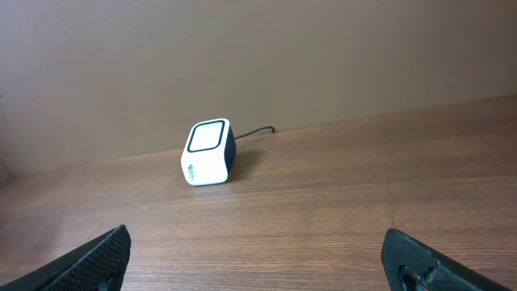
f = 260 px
[request] From the tips of the fingers, how far is it to the white barcode scanner? I need it in metres. Reply in plain English.
[reply] From the end effector fingertips to the white barcode scanner it is 0.407m.
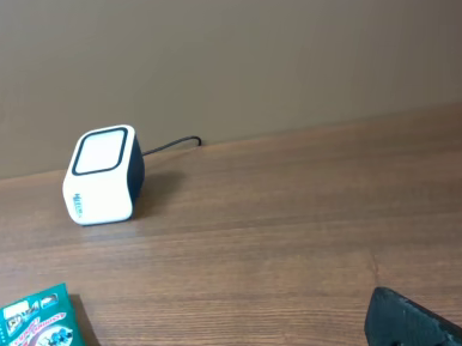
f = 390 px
[request] From the tips of the fingers, how far is it to the white barcode scanner? I need it in metres. Reply in plain English.
[reply] From the end effector fingertips to the white barcode scanner it is 0.406m.
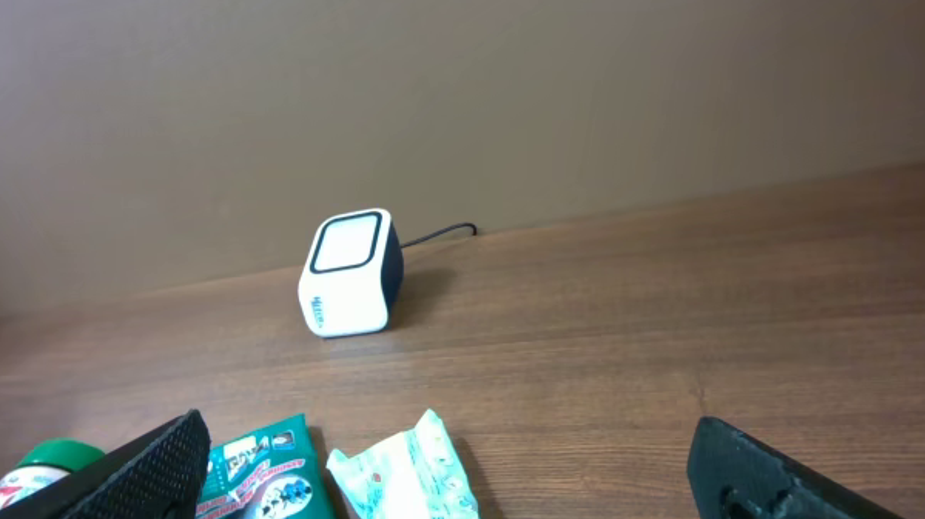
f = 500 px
[request] From the tips of the fingers, how far is it to the small jar? I need it in metres. Reply in plain English.
[reply] From the end effector fingertips to the small jar it is 0.376m.
